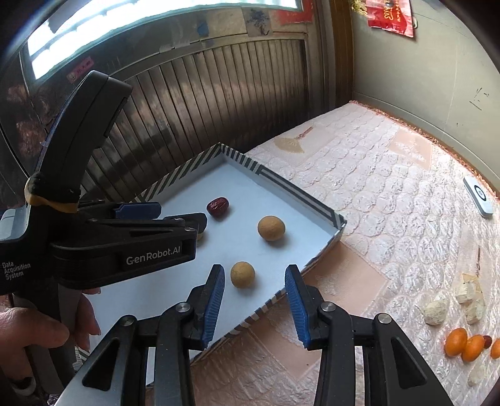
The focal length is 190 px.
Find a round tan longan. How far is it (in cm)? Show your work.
Position in the image: (269, 227)
Opposite edges: (261, 218), (280, 237)
Size in pixels = √((280 − 261)² + (237 − 218)²) = 27 px
Physical size ≈ 2.7 cm
Distance = focal length × physical size / size in pixels = 190 × 2.7 / 27 = 19.0 cm
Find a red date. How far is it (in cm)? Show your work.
Position in the image: (219, 205)
Opposite edges: (210, 214), (226, 198)
Size in pixels = √((226 − 210)² + (214 − 198)²) = 23 px
Physical size ≈ 2.7 cm
Distance = focal length × physical size / size in pixels = 190 × 2.7 / 23 = 22.3 cm
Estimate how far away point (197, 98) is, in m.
0.311
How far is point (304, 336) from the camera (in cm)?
6.8
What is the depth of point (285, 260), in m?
0.192
